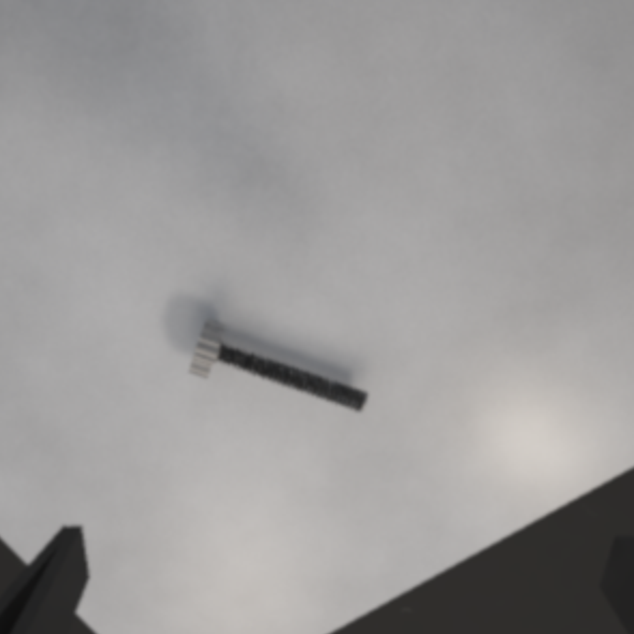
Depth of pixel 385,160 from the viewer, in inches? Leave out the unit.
6.0
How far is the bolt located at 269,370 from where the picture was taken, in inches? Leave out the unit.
6.0
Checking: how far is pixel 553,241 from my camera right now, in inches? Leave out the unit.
6.3
